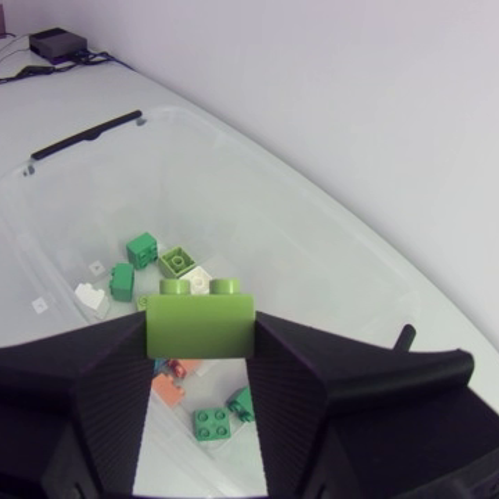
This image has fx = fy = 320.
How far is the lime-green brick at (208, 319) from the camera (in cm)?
9.5
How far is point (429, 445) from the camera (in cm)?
3.0
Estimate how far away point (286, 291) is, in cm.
27.8
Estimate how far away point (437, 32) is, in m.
0.260
